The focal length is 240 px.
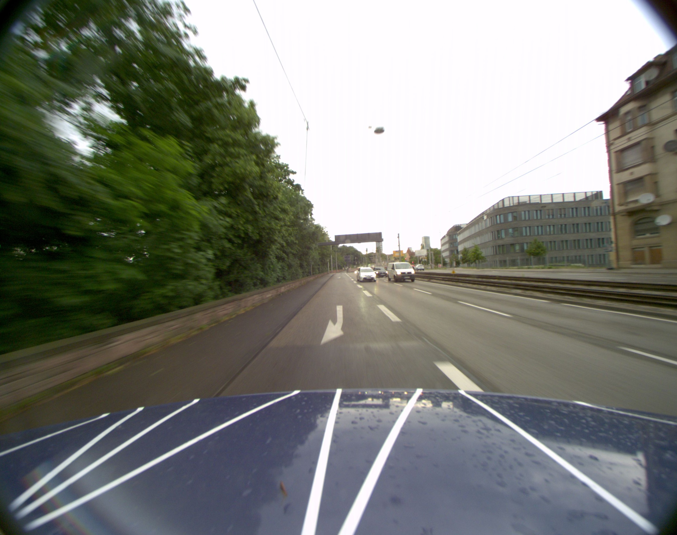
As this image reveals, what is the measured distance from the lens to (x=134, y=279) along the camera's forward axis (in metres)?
5.16

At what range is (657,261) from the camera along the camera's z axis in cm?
2142

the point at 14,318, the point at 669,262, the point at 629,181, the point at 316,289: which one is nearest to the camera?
the point at 14,318

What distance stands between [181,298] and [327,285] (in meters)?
16.3

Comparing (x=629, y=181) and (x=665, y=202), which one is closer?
(x=665, y=202)

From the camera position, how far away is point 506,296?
36.8 ft

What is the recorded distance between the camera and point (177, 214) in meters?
6.23

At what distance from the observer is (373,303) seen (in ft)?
36.4

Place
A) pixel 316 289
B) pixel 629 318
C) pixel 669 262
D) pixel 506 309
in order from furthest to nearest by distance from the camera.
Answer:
1. pixel 669 262
2. pixel 316 289
3. pixel 506 309
4. pixel 629 318

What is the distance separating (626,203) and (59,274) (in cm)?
3752

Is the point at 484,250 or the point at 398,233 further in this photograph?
the point at 484,250

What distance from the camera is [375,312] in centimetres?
878

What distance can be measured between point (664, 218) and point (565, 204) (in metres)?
42.6

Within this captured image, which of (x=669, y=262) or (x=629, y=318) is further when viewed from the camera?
(x=669, y=262)

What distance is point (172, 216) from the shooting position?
6478 mm

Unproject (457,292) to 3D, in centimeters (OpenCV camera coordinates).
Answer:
(687, 128, 1384)

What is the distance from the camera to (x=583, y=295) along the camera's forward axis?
10.1 metres

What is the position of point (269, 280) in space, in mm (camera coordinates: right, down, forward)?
(-4288, 604, 14535)

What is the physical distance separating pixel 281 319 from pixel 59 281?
4862 mm

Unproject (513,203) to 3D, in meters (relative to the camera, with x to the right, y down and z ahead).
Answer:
(41.04, -15.82, 56.17)

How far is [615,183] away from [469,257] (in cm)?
3688

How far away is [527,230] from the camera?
54.3 meters

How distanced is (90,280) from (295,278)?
55.8 ft
